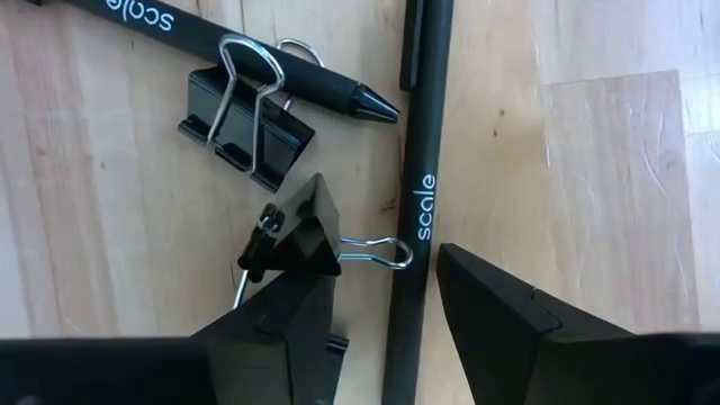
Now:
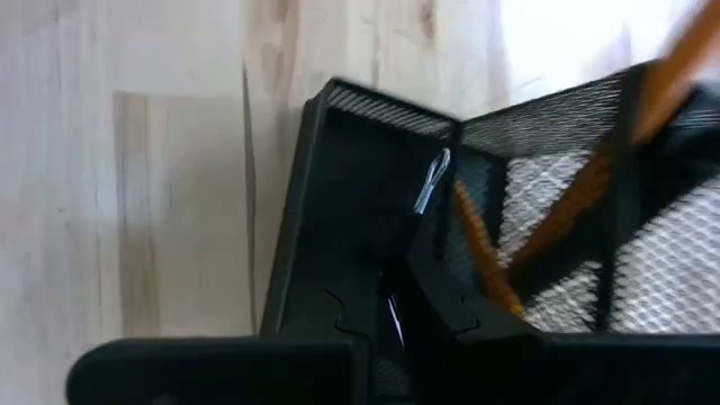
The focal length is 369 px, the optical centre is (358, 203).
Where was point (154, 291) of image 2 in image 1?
out of view
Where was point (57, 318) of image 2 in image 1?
out of view
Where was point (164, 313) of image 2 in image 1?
out of view
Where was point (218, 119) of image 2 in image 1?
out of view
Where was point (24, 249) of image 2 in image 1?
out of view
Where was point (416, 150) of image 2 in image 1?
out of view
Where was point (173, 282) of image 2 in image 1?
out of view
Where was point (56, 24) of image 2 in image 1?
out of view
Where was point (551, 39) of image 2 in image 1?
out of view
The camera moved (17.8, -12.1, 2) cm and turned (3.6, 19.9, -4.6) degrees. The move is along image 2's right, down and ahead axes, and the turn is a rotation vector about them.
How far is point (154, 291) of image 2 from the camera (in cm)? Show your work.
Match in image 1: out of view, so can't triangulate
Depth by eye ~ 13.2 cm
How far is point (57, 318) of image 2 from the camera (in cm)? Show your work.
Match in image 1: out of view, so can't triangulate
Depth by eye ~ 12.1 cm
